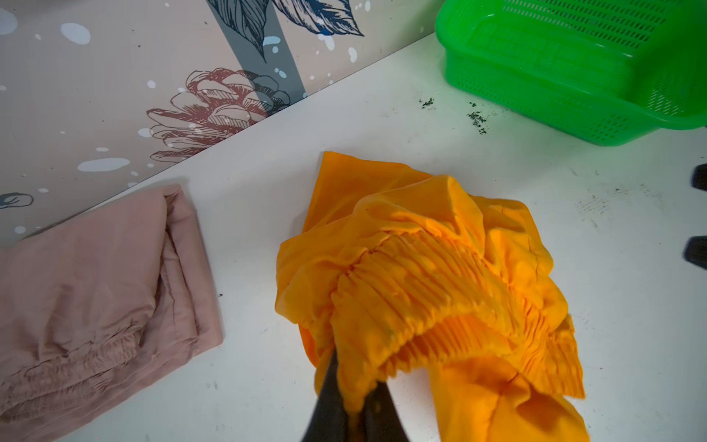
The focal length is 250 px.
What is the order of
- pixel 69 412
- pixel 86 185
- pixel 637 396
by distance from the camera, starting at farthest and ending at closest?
1. pixel 86 185
2. pixel 69 412
3. pixel 637 396

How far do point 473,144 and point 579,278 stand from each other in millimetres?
233

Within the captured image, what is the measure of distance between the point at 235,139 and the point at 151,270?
0.25 meters

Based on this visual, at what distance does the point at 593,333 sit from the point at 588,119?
277 millimetres

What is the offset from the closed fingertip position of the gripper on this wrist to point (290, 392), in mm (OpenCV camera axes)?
(-79, 165, 228)

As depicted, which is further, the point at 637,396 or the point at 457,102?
the point at 457,102

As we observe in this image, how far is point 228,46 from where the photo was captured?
382 mm

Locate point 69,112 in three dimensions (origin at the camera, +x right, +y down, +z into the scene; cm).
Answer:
(-39.6, -13.5, 34.7)

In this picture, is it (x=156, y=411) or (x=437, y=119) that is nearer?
(x=156, y=411)

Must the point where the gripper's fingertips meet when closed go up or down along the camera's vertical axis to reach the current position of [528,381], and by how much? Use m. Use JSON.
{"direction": "down", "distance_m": 0.064}

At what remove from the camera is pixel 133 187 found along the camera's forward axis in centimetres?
45.8

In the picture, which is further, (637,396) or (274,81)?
(274,81)

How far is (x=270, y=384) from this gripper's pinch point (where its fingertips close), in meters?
0.30

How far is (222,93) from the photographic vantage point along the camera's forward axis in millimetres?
430

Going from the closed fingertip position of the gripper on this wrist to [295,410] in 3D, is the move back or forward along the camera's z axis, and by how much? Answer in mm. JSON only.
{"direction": "forward", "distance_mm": 221}

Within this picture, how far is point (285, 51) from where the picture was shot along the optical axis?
42.9 centimetres

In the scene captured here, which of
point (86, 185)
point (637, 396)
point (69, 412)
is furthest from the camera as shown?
point (86, 185)

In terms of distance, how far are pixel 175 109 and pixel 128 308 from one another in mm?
294

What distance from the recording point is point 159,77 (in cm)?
36.9

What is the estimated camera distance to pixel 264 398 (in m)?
0.32

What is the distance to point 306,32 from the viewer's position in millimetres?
422

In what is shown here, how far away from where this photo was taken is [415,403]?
12.02 inches

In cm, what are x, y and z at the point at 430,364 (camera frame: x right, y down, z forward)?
(2.8, 5.0, 8.9)

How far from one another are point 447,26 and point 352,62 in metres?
0.18

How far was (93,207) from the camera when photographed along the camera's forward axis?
1.480 feet

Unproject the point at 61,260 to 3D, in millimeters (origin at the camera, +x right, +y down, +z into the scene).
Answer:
(-433, 64, 370)

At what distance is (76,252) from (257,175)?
28.6 centimetres
